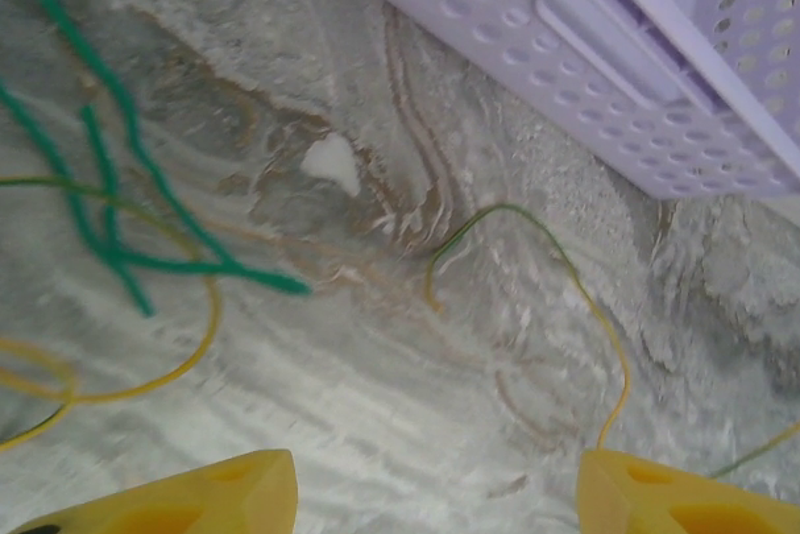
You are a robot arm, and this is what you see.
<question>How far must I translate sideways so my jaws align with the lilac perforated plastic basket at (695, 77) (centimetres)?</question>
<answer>Right 8 cm.</answer>
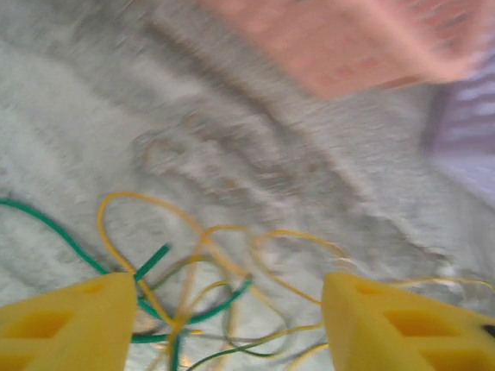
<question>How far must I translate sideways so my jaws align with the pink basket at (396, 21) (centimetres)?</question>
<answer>Right 6 cm.</answer>
